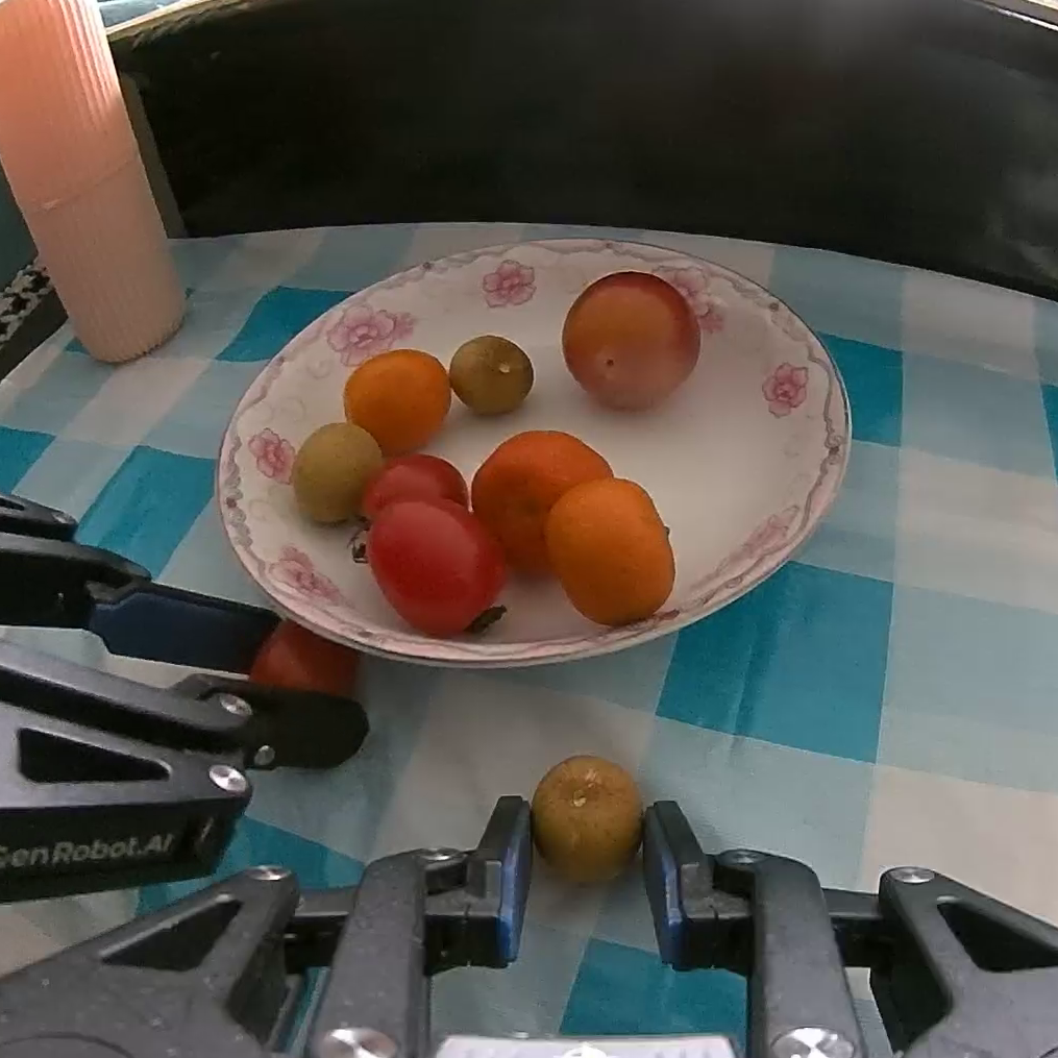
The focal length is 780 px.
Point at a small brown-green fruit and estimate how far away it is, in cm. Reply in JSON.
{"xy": [587, 819], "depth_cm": 13.8}
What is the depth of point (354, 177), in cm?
31.7
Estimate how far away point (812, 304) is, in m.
0.274
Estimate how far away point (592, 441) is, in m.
0.234
